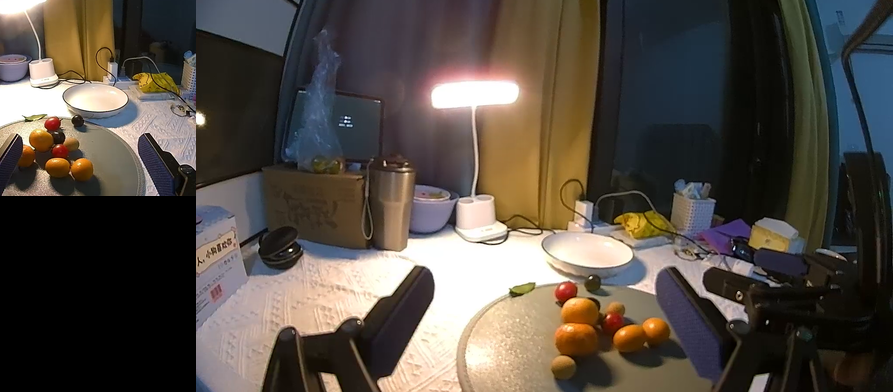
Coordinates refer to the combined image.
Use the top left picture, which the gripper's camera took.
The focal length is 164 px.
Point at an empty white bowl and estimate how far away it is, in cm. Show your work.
Position in the image: (95, 100)
Edges: (63, 100), (128, 100)
Span in pixels = 128 - 63 = 65 px
True span ≈ 17.6 cm
Distance = focal length × true span / span in pixels = 164 × 17.6 / 65 = 44.4 cm
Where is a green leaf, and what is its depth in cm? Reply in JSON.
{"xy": [34, 117], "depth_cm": 38.4}
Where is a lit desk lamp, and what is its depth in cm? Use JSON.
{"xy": [42, 75], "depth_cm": 59.7}
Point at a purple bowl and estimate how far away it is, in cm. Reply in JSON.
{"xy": [13, 70], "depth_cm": 55.1}
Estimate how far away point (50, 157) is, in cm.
26.6
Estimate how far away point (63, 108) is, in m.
0.439
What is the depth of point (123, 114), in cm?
41.1
